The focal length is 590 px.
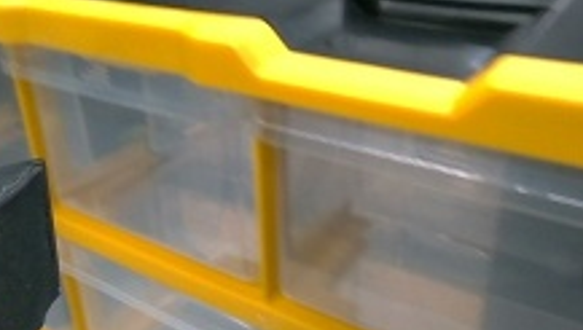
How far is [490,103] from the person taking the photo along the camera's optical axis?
0.419 feet

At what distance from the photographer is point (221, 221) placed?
0.211 meters

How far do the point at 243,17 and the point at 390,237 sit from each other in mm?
80

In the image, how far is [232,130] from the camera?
0.189m

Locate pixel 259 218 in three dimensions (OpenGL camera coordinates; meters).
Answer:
(-0.011, -0.018, -0.195)

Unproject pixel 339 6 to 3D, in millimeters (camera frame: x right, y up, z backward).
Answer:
(16, 54, -199)

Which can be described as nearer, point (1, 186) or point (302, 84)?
point (1, 186)

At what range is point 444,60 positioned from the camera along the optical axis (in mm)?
160

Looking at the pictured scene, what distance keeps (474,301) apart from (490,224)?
27mm

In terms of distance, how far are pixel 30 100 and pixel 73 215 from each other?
5.5 cm

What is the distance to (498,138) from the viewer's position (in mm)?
129

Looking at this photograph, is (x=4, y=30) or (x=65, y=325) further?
(x=65, y=325)

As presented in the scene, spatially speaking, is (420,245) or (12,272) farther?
(420,245)

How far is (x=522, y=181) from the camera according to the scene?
0.131 meters

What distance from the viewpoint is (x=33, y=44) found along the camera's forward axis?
212 mm

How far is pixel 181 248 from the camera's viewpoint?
230 millimetres

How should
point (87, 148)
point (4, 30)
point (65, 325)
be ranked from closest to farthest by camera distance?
point (4, 30) < point (87, 148) < point (65, 325)

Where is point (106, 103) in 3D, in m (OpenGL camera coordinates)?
(-0.071, 0.024, -0.219)

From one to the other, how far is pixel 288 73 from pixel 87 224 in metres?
0.143

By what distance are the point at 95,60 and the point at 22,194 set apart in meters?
0.124

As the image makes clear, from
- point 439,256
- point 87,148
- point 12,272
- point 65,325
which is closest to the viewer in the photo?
point 12,272

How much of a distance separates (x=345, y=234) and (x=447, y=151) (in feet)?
0.180

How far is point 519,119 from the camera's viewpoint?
0.411ft
